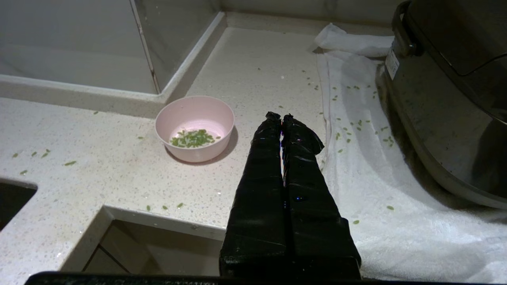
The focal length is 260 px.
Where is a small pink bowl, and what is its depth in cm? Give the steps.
Pixel: (196, 112)
Edges: (155, 129), (232, 129)
Size in pixels = 232 - 155 = 77 px
Actual size: about 11.8 cm
Distance from the camera = focal length * actual size / size in pixels = 260 * 11.8 / 77 = 39.8 cm
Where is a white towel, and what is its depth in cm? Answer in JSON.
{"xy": [430, 238], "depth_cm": 31.9}
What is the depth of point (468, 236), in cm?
32.0
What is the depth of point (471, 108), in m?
0.273
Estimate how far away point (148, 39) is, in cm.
38.2
